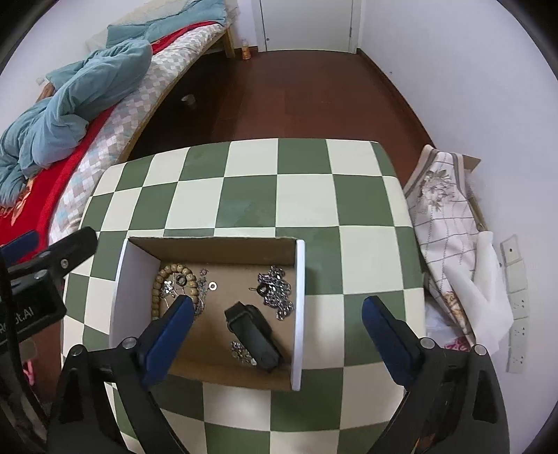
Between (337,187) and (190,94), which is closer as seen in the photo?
(337,187)

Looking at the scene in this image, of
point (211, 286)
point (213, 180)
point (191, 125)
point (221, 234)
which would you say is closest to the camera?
point (211, 286)

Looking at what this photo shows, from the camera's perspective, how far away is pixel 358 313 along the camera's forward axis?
0.706ft

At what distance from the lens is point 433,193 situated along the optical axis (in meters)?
0.501

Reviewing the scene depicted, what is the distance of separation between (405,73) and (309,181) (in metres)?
1.322

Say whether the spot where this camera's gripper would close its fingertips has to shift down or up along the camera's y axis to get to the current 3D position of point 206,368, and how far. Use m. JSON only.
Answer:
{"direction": "down", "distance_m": 0.094}

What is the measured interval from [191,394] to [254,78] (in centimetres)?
172.0

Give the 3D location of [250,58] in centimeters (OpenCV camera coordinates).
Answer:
(-24.8, -162.6, 144.7)

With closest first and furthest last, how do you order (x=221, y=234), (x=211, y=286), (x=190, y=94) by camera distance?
(x=211, y=286)
(x=221, y=234)
(x=190, y=94)

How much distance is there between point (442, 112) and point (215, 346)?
119.3 cm

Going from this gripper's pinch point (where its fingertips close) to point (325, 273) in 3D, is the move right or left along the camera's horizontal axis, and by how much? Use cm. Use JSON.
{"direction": "right", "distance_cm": 5.3}

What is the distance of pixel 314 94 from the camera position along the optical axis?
1110 millimetres

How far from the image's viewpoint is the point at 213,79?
1303 mm

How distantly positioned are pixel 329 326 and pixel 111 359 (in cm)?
20.5

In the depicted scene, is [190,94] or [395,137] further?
[190,94]

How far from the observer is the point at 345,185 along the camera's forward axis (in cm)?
27.9

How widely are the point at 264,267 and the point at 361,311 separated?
0.394 feet

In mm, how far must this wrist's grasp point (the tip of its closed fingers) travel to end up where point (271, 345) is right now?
62

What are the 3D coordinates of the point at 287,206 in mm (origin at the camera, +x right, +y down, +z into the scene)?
(13, -39, 272)

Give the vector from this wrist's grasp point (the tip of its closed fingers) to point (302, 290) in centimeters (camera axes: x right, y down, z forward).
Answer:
(1.8, 0.4, 3.0)

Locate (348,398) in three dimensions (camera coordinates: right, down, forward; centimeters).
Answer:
(7.8, 17.5, 17.8)

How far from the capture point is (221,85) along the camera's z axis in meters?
1.245

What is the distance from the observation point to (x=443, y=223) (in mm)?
474

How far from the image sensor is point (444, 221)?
47.9cm

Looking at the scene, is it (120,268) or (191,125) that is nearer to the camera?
(120,268)

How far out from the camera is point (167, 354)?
0.073m

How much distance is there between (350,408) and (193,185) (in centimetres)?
35.8
